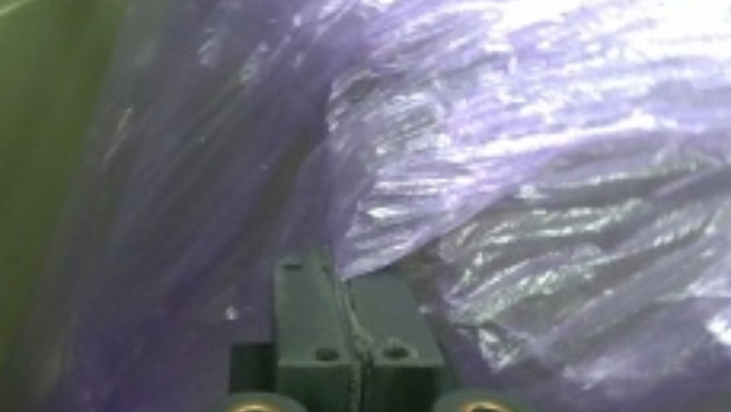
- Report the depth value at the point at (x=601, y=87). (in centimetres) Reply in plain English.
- The photo places the point at (x=601, y=87) at a depth of 11.2 cm.
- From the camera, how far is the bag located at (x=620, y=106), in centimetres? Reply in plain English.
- The distance between the lens and the bag located at (x=620, y=106) is 10.9 cm.
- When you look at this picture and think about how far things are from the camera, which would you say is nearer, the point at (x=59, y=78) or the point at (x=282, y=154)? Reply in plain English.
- Between the point at (x=59, y=78) and the point at (x=282, y=154), the one that comes first in depth is the point at (x=282, y=154).
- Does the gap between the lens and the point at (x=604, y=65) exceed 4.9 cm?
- yes
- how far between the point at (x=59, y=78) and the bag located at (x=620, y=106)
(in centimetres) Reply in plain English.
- A straight line from the point at (x=59, y=78) to the bag located at (x=620, y=106) would be 14.7 cm long.
